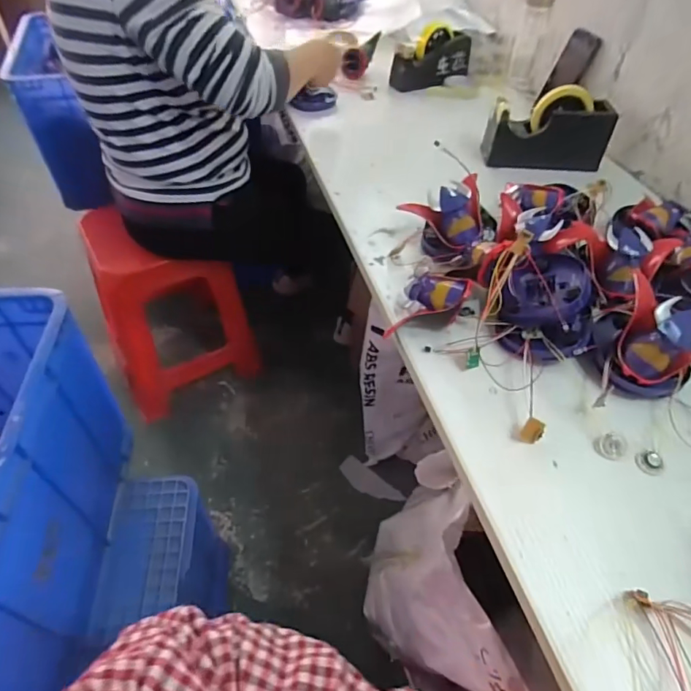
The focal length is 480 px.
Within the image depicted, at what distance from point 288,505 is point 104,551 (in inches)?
19.27

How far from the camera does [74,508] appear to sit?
642 millimetres

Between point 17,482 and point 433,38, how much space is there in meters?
1.103

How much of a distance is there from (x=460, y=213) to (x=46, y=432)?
0.584 m

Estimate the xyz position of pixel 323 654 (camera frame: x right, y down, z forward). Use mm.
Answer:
(-15, 207, 319)

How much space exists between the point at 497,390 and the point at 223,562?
0.765 m

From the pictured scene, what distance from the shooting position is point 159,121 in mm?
822

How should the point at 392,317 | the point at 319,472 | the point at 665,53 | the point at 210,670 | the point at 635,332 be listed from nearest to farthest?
the point at 210,670 → the point at 635,332 → the point at 392,317 → the point at 665,53 → the point at 319,472

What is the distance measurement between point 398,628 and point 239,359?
81.0 centimetres

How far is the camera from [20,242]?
70.04 inches

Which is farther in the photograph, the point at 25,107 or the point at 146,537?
the point at 25,107

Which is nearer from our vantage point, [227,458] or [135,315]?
[135,315]

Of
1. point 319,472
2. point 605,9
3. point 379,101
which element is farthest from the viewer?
point 319,472

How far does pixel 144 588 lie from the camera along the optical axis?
28.04 inches

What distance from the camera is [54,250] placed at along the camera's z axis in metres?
1.823

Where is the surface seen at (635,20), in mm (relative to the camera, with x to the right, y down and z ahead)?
(476, -533, 783)

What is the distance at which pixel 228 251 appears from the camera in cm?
109.1

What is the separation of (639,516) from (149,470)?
1086 mm

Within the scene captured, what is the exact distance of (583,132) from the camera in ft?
2.686

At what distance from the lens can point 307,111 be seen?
977mm

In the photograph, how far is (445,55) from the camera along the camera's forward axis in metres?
1.041

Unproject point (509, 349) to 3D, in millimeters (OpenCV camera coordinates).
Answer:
(194, 5, 566)

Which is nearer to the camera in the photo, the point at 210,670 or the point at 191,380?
the point at 210,670
